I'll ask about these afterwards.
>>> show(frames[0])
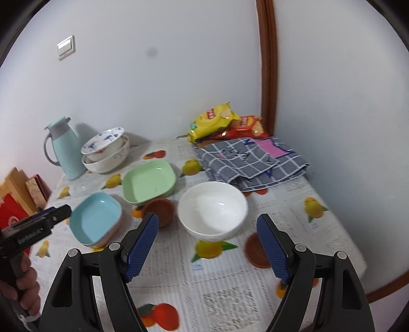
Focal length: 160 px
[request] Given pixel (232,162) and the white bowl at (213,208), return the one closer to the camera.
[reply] white bowl at (213,208)
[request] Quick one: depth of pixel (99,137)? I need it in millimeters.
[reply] 507
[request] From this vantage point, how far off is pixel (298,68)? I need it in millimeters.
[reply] 387
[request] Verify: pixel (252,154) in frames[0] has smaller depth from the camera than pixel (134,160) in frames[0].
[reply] yes
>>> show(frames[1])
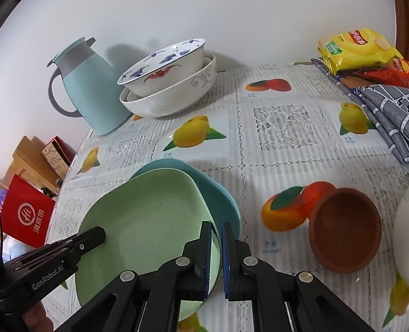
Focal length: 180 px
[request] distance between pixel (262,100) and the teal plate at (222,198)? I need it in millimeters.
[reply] 189
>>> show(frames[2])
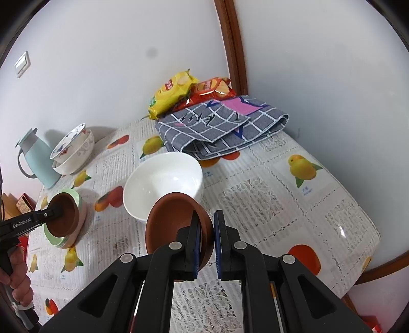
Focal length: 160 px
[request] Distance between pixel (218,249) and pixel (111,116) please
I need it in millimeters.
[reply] 610
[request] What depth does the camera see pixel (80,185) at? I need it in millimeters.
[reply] 330
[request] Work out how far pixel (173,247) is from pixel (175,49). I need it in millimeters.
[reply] 604
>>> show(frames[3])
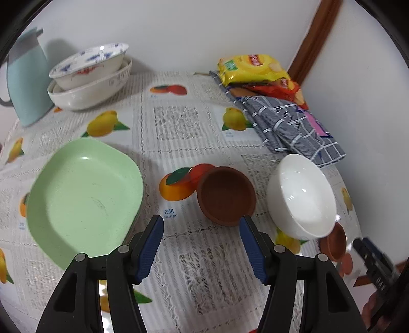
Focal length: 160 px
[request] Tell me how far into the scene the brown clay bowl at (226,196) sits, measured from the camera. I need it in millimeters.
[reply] 187
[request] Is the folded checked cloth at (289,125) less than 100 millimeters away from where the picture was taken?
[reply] no
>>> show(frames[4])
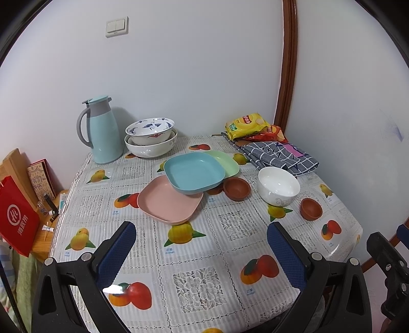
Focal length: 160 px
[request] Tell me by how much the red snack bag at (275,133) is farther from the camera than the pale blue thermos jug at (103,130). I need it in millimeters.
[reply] 179
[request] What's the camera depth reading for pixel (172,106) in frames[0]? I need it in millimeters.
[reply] 561
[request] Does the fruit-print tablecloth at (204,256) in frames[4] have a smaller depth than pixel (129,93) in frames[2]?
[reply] yes
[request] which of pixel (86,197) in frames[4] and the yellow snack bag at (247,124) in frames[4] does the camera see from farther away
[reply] yellow snack bag at (247,124) in frames[4]
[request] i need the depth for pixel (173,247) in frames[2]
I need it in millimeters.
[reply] 73
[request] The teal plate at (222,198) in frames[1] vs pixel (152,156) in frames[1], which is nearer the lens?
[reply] teal plate at (222,198) in frames[1]
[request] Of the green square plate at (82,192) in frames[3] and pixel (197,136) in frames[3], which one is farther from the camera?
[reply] pixel (197,136) in frames[3]
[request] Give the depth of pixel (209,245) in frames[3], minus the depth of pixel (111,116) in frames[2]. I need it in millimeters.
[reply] -318
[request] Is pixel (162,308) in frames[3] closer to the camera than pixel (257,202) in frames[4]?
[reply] yes
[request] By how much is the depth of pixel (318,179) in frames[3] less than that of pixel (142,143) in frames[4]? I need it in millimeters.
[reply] 281
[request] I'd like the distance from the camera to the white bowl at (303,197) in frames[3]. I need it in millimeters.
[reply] 215
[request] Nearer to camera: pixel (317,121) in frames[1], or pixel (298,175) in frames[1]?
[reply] pixel (298,175) in frames[1]
